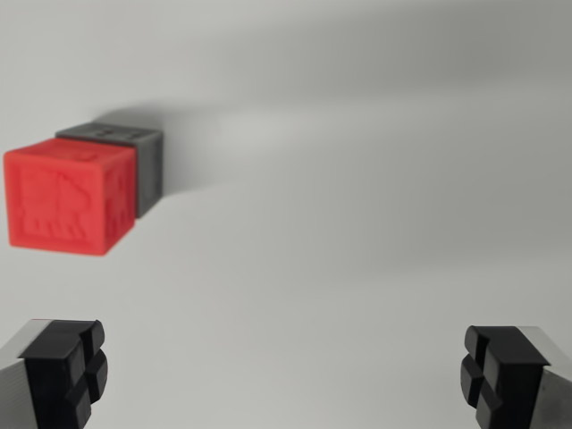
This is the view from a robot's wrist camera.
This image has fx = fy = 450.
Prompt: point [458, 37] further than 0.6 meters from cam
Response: No

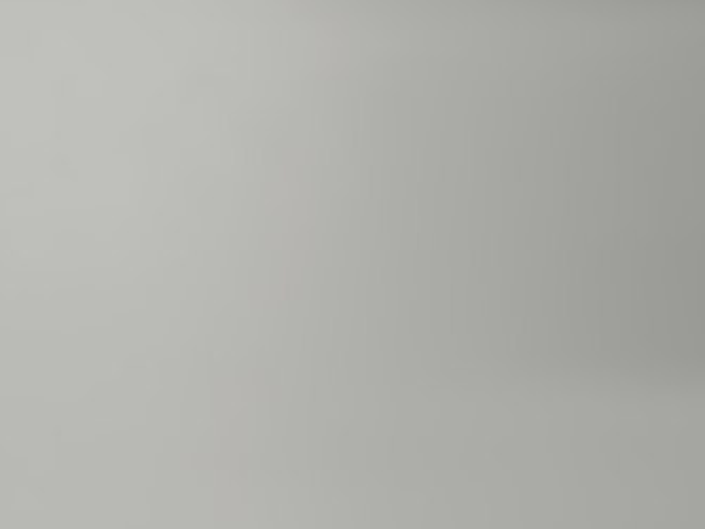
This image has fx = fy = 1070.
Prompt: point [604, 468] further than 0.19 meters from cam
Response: Yes

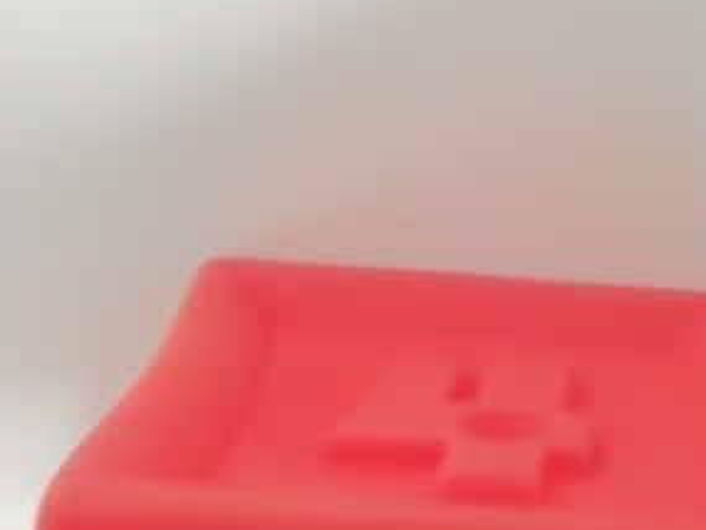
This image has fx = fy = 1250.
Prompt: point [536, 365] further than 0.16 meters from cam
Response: No

